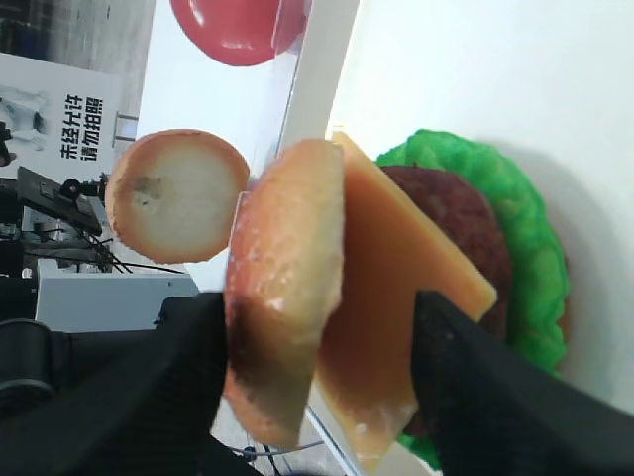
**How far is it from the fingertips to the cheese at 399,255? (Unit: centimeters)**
3 centimeters

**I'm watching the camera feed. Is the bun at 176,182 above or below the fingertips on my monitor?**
above

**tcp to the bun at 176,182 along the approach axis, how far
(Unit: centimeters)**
20 centimeters

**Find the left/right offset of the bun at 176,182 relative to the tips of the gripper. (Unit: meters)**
left: 0.09 meters

